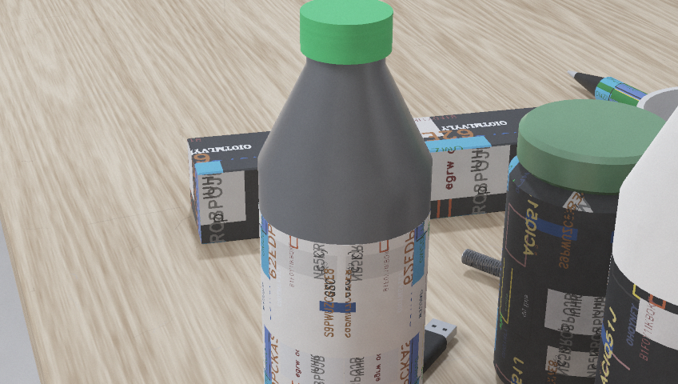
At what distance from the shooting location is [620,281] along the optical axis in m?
0.34

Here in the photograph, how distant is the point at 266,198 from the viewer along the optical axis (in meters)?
0.38

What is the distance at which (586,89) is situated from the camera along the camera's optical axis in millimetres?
760

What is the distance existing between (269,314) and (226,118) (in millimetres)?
340

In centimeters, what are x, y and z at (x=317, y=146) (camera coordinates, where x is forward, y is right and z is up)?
(36.7, -0.7, 1.4)

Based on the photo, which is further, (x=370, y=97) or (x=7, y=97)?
(x=7, y=97)

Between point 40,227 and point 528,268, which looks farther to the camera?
point 40,227

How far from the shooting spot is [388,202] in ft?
1.21

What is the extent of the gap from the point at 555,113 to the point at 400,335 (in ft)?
0.36

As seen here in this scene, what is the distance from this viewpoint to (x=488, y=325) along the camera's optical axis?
1.697 ft

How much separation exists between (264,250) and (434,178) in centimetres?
21.7

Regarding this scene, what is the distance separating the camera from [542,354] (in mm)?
445

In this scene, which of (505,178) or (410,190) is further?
(505,178)

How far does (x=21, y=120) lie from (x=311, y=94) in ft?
1.32

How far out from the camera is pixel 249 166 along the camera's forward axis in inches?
22.47

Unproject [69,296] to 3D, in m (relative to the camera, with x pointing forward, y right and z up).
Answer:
(0.537, -0.126, -0.049)

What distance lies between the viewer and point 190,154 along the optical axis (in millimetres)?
590

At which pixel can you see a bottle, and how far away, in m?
(344, 211), 0.367 m
